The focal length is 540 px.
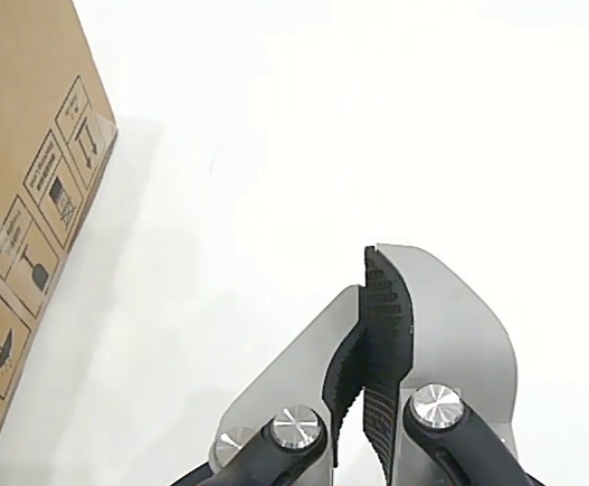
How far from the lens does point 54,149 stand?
0.867 feet

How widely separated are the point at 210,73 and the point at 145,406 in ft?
0.725

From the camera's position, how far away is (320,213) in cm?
29.5

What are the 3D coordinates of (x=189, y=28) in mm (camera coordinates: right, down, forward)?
(-77, -146, 396)

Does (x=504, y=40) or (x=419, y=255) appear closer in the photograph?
(x=419, y=255)

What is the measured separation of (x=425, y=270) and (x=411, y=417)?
0.032m

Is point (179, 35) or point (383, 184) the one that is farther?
point (179, 35)

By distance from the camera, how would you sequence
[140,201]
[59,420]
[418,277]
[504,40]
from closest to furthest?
[418,277], [59,420], [140,201], [504,40]

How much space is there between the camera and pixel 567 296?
0.257 m

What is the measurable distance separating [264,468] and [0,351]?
0.193m

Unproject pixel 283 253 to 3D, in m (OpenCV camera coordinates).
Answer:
(-0.011, 0.008, 0.280)

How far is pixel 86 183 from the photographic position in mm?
298

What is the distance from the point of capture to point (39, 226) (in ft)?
0.844

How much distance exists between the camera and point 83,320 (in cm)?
26.4

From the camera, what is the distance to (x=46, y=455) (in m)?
0.229

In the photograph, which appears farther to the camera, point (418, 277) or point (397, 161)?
point (397, 161)

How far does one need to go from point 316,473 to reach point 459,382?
2.8cm

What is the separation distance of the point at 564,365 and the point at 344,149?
0.173 m

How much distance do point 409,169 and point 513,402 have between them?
23.7cm

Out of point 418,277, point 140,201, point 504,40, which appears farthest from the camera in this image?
point 504,40

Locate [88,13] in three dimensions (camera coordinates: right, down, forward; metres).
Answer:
(-0.148, -0.159, 0.410)

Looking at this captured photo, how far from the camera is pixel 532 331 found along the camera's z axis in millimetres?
246

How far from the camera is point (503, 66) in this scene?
36.7 cm
